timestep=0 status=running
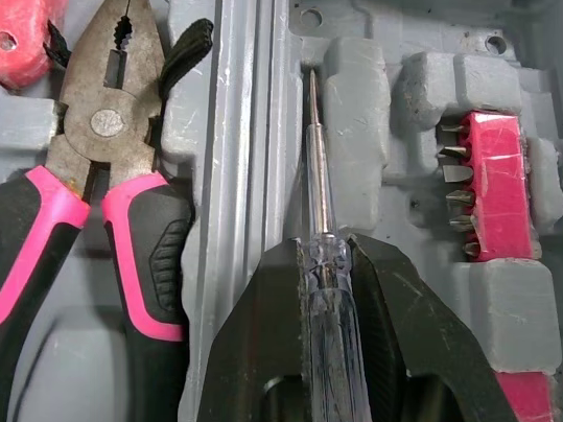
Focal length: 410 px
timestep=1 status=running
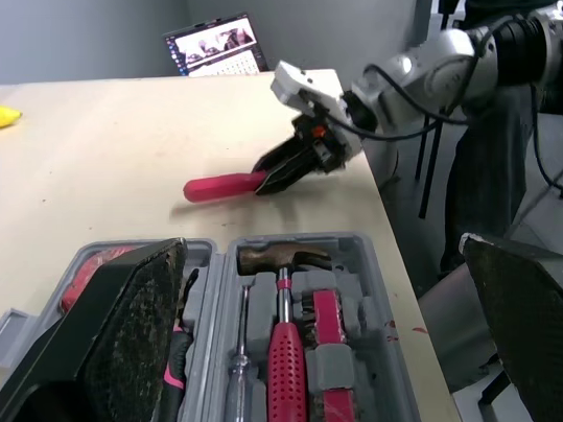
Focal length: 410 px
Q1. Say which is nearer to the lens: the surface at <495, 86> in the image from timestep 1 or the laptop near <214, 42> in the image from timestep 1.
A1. The surface at <495, 86> in the image from timestep 1, it seems.

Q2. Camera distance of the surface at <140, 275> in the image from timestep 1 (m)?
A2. It's roughly 0.075 m from the lens.

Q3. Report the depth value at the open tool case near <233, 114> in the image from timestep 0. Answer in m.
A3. Roughly 0.114 m from the viewpoint.

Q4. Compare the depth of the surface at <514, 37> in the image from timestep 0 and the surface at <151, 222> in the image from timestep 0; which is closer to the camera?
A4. Going with the surface at <151, 222> in the image from timestep 0.

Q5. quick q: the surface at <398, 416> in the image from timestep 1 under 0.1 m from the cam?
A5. Nope

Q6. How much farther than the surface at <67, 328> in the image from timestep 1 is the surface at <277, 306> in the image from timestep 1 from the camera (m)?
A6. Estimated 0.225 m.

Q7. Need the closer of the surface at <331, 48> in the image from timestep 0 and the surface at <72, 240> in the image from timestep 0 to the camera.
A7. That's the surface at <72, 240> in the image from timestep 0.

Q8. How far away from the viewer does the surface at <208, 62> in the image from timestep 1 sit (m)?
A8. About 1.065 m.

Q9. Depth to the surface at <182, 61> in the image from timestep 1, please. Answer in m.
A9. I'd estimate 1.025 m.

